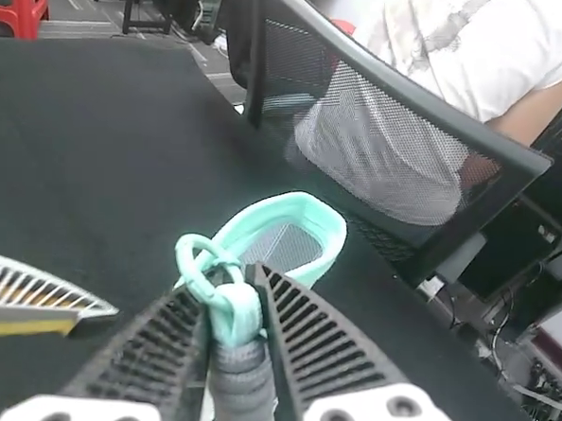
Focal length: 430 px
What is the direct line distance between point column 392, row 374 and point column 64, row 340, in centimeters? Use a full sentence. Measured in 3D, the distance from point column 392, row 374 to point column 64, row 340 is 31.3 centimeters.
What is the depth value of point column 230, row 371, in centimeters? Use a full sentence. The distance between the lens and point column 230, row 371 is 11.1 centimeters.
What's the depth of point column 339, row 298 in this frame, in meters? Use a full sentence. Measured from the camera, point column 339, row 298 is 0.461 meters away.
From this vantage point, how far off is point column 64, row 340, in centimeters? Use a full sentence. Point column 64, row 340 lies at roughly 32.8 centimeters from the camera.
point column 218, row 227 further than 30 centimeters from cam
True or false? true
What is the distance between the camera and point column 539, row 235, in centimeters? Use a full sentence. From the viewpoint of this photo, point column 539, row 235 is 105.2 centimeters away.
